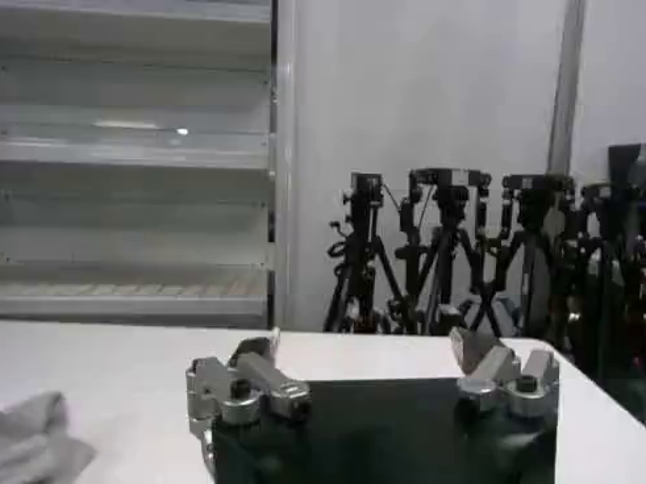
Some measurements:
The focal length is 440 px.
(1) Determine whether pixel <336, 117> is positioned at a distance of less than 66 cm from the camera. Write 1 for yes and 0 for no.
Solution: 0
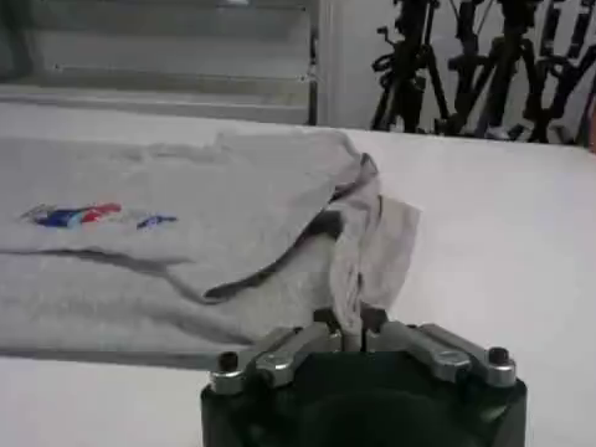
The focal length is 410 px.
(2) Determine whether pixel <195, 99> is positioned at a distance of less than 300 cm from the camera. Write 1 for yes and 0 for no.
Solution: 1
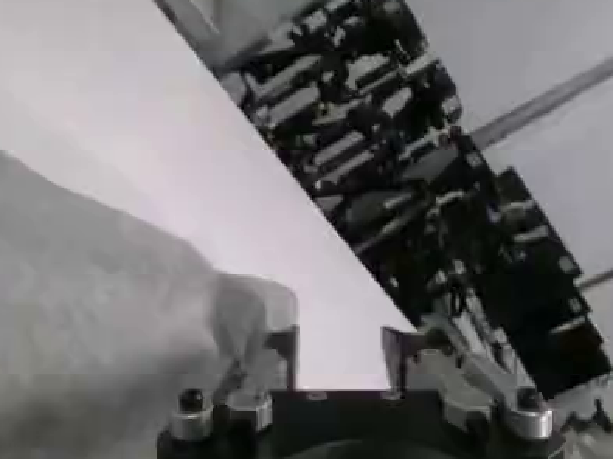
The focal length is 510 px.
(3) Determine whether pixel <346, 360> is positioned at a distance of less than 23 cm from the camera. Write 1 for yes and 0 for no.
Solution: 0
